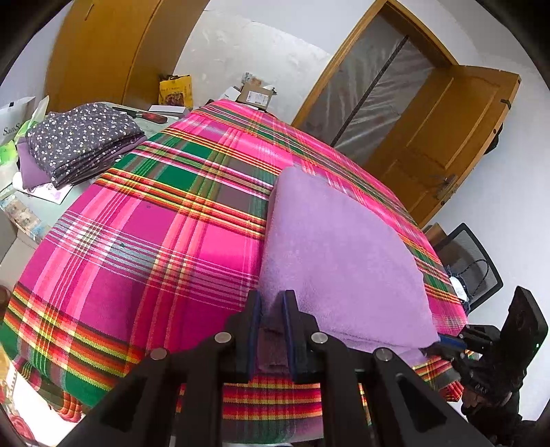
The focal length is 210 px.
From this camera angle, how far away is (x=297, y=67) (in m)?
1.02

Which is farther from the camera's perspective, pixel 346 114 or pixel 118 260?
pixel 346 114

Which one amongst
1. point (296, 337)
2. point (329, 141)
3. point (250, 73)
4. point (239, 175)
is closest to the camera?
point (296, 337)

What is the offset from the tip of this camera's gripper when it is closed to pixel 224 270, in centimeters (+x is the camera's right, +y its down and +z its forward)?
(-3.5, -1.4, 1.9)

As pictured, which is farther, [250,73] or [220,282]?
[250,73]

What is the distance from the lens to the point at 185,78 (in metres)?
0.94

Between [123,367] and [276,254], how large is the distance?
128 millimetres

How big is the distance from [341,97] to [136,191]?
5.902 feet

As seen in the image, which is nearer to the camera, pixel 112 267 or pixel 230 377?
pixel 230 377

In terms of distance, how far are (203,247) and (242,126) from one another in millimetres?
344

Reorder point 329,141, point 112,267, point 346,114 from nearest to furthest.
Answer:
point 112,267
point 346,114
point 329,141

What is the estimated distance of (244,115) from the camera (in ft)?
1.57

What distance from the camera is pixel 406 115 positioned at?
133.4 cm

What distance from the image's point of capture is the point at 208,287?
13.4 cm

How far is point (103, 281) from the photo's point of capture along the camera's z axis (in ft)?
0.32

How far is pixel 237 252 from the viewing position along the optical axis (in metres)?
0.17

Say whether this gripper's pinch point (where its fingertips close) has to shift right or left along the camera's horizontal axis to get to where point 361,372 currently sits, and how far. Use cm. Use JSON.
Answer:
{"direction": "right", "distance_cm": 3.3}

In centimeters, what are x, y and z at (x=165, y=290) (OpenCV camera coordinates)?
(-6.7, 3.0, 11.7)

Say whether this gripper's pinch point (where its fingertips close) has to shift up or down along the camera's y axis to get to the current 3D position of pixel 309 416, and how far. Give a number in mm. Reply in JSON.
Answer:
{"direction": "down", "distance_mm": 77}

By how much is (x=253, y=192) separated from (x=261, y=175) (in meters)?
0.05

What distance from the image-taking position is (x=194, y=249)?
0.15 metres

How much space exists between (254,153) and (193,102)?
4.284 feet

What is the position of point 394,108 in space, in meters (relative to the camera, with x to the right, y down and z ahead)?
(1.085, -1.193, 1.375)

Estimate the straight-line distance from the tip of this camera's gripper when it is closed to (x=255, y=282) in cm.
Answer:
2.8

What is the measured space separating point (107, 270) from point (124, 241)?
26mm

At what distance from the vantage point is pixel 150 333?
0.10 meters

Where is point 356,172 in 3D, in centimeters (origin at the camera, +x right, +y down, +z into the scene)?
(27.8, -23.0, 63.5)
